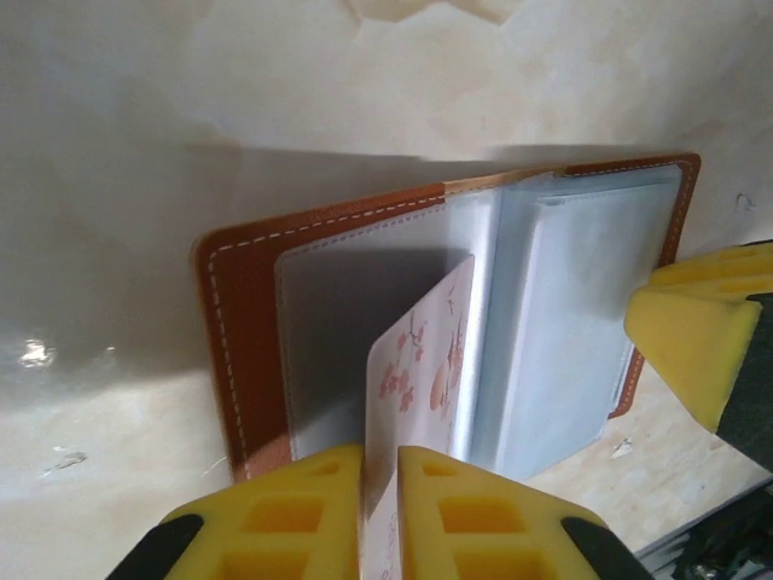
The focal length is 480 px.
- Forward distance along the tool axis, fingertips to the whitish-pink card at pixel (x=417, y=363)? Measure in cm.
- 1.3 centimeters
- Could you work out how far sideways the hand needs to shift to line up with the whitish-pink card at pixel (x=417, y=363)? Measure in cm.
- Right by 0.7 centimeters
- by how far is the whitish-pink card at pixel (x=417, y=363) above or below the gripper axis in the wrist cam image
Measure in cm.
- Up by 1.6 centimeters
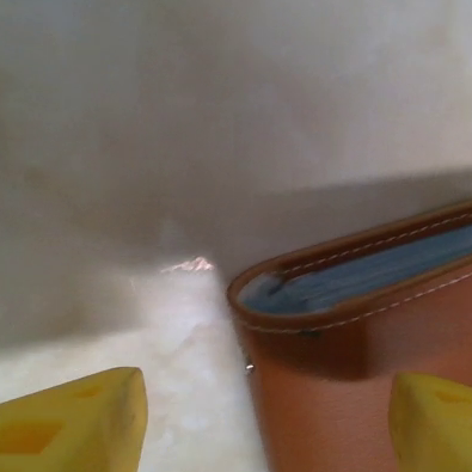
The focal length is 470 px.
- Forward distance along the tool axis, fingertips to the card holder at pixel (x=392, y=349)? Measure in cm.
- 0.9 centimeters
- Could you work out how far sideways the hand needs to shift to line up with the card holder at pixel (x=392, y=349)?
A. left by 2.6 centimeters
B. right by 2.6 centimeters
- B.
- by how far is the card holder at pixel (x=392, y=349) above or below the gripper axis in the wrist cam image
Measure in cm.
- Up by 0.4 centimeters
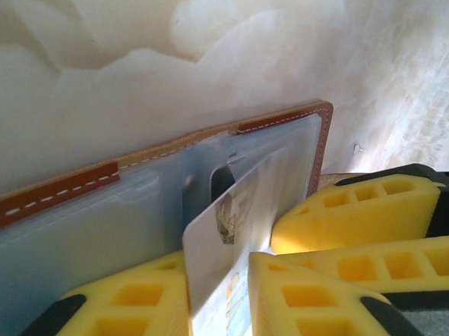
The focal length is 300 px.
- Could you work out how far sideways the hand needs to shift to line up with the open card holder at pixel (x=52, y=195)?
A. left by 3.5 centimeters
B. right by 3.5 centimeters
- A.
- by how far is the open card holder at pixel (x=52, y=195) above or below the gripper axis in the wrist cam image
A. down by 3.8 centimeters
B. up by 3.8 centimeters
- B.
